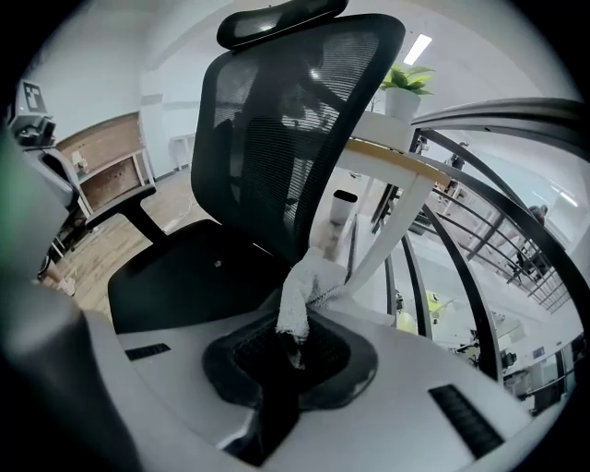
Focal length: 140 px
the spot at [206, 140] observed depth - 11 inches.
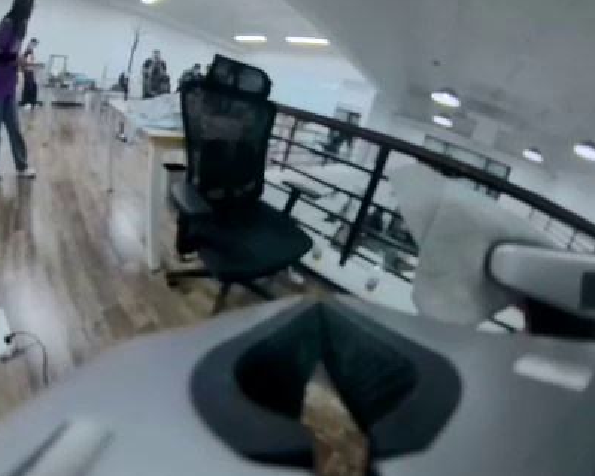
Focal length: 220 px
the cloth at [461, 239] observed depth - 5 inches.
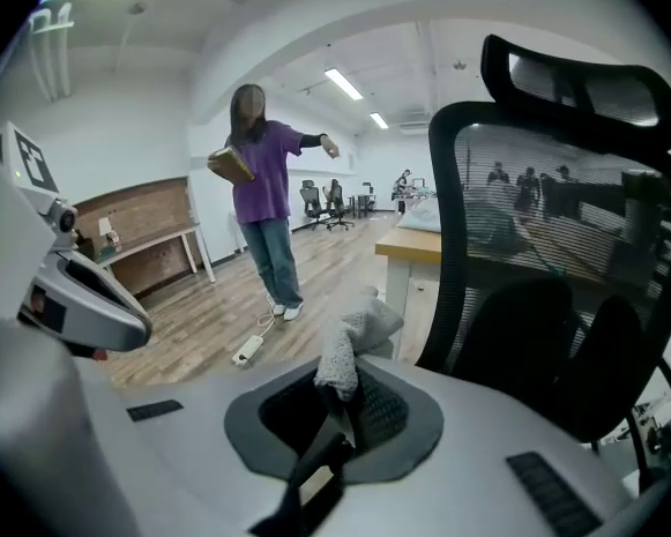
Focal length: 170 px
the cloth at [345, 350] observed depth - 4 inches.
